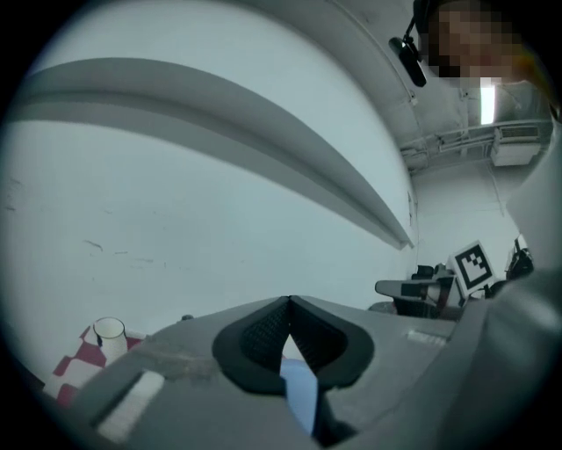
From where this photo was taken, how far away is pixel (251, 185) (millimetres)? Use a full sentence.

Seen from the camera, pixel (251, 185) lies at a depth of 424 millimetres.

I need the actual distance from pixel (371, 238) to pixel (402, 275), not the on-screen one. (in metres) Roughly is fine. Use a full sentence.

The 3D distance between pixel (371, 238) and pixel (402, 275) comes to 1.66 metres.

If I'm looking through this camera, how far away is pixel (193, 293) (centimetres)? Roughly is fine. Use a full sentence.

Pixel (193, 293) lies at roughly 31 centimetres from the camera.

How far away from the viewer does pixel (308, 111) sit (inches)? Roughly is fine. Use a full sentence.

From where the picture was taken, pixel (308, 111) is about 14 inches away.

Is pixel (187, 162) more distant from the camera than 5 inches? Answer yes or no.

yes

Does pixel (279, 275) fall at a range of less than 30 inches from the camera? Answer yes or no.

yes

